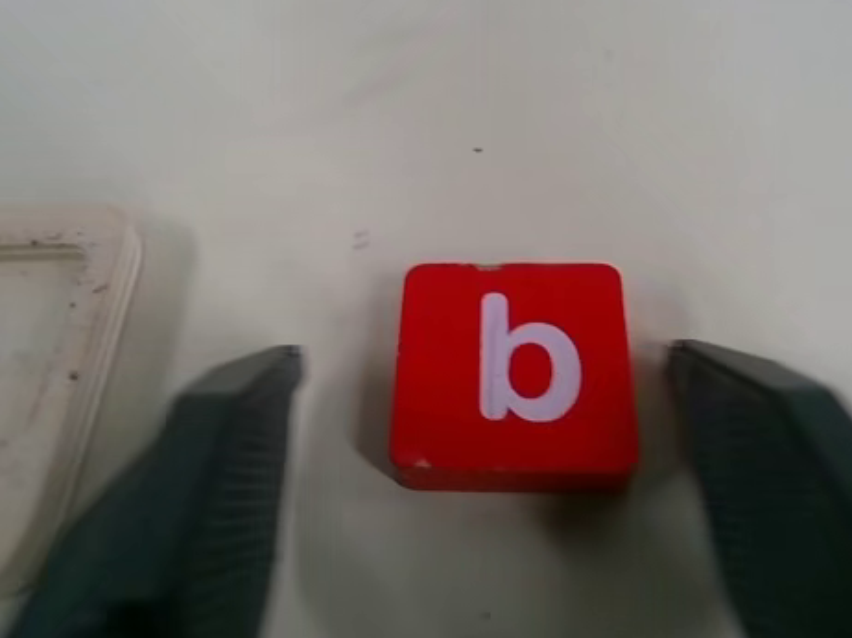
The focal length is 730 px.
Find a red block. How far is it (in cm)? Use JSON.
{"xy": [511, 369], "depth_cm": 9.7}
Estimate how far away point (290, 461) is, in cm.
9.9
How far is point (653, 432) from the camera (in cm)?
10.1
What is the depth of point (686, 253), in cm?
11.2
